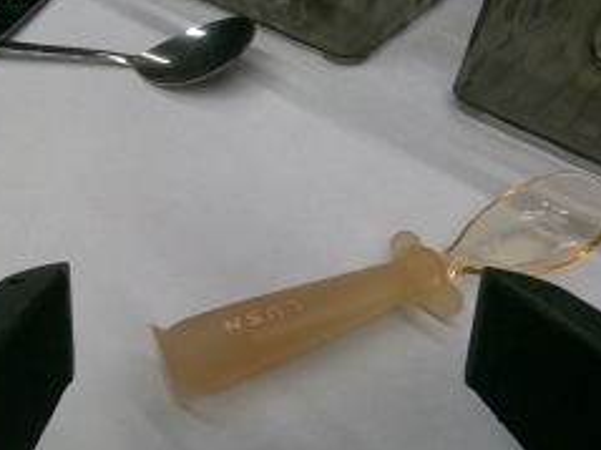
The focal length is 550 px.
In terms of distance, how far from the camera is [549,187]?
182mm

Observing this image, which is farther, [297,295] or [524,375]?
[297,295]

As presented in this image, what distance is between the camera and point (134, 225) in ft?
0.54

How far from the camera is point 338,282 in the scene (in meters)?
0.14

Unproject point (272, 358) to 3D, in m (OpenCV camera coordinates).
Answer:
(-0.007, 0.032, 0.130)

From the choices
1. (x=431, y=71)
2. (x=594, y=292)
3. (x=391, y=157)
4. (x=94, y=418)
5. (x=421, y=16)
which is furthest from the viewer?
(x=421, y=16)

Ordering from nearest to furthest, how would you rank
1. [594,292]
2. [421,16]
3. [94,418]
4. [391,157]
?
1. [94,418]
2. [594,292]
3. [391,157]
4. [421,16]

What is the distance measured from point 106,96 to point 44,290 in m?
0.15

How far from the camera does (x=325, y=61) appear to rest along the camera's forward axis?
0.739ft

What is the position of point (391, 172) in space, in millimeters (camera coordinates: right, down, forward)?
(28, -17, 185)

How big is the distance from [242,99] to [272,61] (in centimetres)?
2.7

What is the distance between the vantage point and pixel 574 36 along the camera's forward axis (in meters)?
0.17

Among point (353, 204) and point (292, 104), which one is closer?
point (353, 204)

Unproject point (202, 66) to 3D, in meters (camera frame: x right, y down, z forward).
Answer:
(-0.037, -0.059, 0.204)

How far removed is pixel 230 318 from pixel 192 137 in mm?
87

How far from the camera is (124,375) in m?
0.13

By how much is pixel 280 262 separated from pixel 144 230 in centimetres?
4.3

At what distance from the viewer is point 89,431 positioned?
0.12 metres

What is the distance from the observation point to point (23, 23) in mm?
238

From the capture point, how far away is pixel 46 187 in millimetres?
172

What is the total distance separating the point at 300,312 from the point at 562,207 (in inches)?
3.60

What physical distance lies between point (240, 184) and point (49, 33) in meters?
0.13
